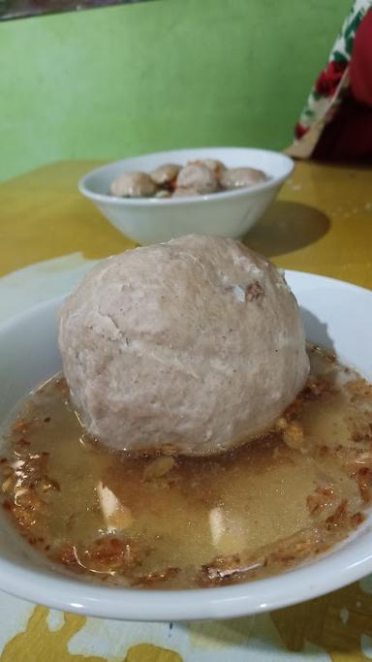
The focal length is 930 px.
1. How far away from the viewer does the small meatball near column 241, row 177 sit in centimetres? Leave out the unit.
73.9
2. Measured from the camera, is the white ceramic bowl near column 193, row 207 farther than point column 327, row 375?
Yep.
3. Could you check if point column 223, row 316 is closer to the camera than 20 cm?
Nope.
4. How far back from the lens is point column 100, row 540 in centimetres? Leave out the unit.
45.5
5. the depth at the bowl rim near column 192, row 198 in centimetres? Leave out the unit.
67.2
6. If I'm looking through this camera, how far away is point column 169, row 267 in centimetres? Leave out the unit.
47.8
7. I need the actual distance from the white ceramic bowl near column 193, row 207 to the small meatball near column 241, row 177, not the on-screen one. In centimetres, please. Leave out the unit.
8.2
